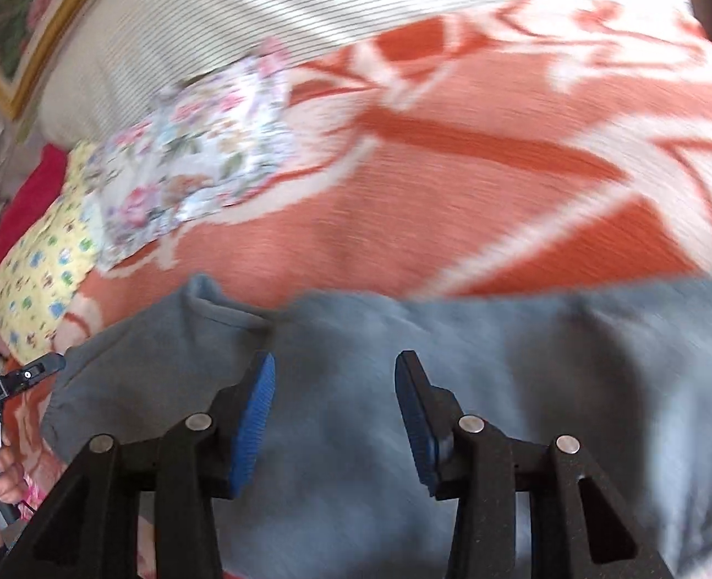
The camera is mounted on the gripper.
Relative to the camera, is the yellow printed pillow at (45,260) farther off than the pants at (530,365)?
Yes
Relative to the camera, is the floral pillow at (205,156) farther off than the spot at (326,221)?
Yes
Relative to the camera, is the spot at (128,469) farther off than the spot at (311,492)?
No
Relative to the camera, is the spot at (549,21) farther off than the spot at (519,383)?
Yes
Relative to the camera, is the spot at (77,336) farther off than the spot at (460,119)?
Yes
